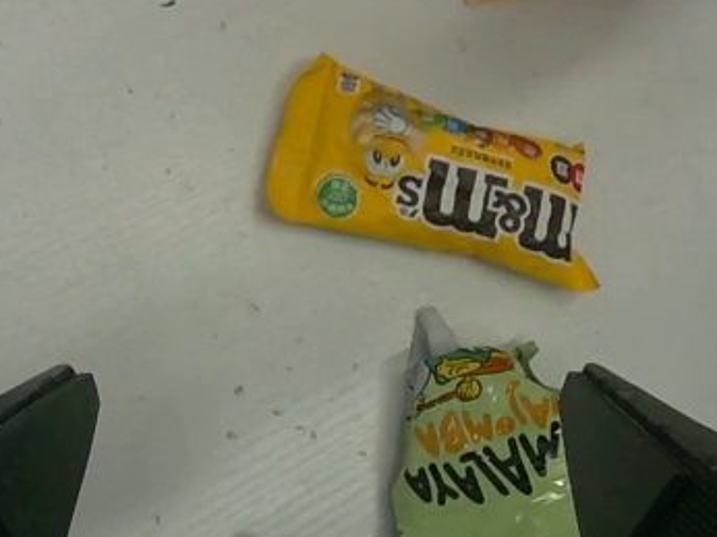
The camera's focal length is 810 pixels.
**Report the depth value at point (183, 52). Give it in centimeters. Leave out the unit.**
29.6

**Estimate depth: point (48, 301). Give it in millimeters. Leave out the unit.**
265

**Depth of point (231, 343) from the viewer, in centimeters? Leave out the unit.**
28.5

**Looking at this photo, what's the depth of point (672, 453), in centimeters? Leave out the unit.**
10.3

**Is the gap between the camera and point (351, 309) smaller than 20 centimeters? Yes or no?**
no

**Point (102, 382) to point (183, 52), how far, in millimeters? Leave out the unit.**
122

